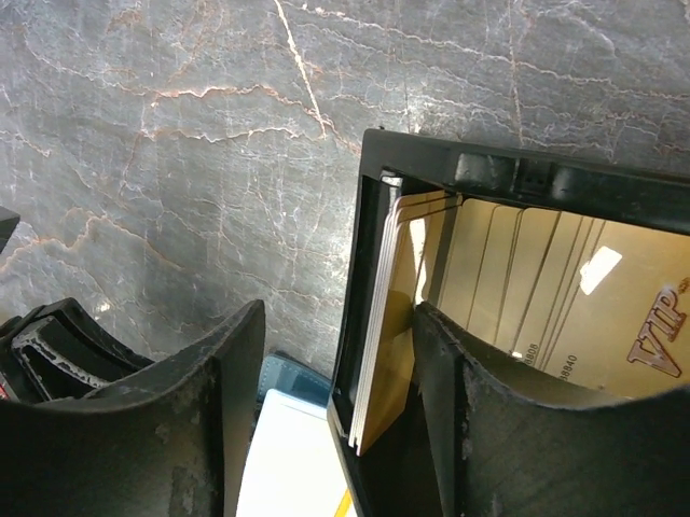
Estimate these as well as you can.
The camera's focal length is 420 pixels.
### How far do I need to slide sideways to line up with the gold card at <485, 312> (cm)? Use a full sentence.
Compared with the fingertips, the gold card at <485, 312> sits off to the side by 5.8 centimeters right.

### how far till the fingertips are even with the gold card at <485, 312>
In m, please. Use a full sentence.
The forward distance from the fingertips along the gripper's pointing direction to the gold card at <485, 312> is 0.006 meters.

